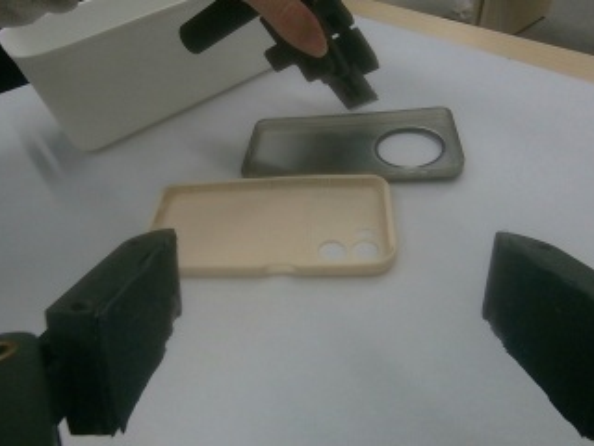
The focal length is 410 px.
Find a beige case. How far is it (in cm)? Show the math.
Pixel: (273, 223)
Opposite edges: (153, 225), (394, 225)
Span in pixels = 394 − 153 = 241 px
True span ≈ 16.8 cm
Distance = focal length × true span / span in pixels = 410 × 16.8 / 241 = 28.6 cm
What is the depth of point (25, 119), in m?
0.422
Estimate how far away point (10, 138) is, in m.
0.398
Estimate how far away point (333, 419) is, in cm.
18.7
